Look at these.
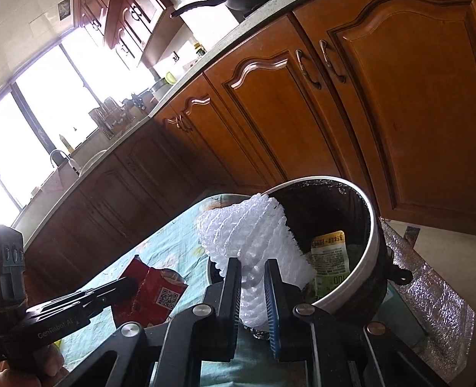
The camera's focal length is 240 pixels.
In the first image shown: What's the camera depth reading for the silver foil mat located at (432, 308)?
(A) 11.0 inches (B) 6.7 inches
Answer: A
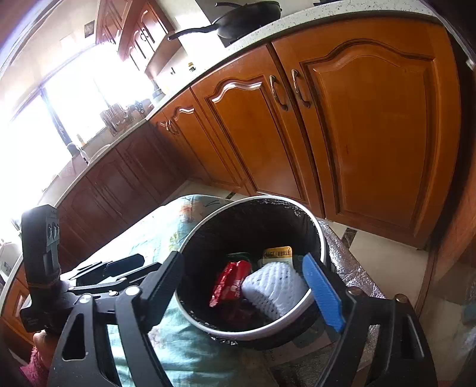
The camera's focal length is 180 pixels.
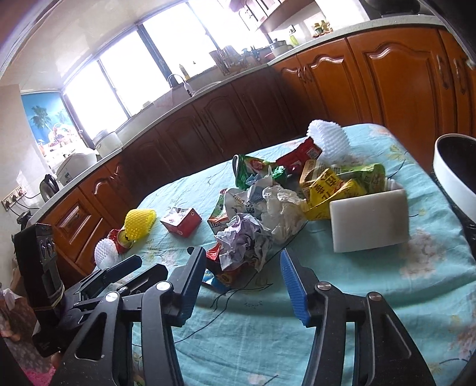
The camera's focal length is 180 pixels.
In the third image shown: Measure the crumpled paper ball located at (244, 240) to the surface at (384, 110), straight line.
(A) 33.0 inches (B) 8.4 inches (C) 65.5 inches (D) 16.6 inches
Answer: A
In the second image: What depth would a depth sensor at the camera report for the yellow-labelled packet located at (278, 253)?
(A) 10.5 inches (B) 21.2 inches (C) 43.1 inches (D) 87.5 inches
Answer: A
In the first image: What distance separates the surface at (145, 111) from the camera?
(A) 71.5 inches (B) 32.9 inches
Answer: A
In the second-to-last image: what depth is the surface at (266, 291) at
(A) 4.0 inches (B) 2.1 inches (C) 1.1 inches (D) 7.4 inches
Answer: D
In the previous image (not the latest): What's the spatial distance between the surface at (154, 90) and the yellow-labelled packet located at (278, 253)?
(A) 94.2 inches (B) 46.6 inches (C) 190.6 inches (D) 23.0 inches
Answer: A
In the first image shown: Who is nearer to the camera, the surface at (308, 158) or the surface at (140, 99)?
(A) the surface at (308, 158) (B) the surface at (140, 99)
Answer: A
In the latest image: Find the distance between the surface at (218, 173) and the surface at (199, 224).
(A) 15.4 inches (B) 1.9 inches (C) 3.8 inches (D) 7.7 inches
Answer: D
